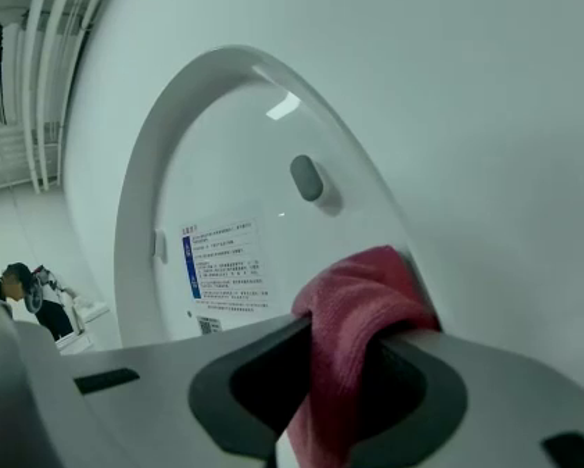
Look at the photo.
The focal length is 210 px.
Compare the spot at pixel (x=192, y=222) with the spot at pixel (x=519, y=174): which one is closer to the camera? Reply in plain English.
The spot at pixel (x=519, y=174).

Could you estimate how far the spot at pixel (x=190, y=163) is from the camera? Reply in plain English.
Estimated at 249 mm.

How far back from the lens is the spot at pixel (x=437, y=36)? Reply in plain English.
Roughly 101 mm.

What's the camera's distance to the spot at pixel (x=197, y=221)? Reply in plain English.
Roughly 247 mm from the viewpoint.

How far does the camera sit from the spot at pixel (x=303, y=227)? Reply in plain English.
It's roughly 169 mm from the lens.

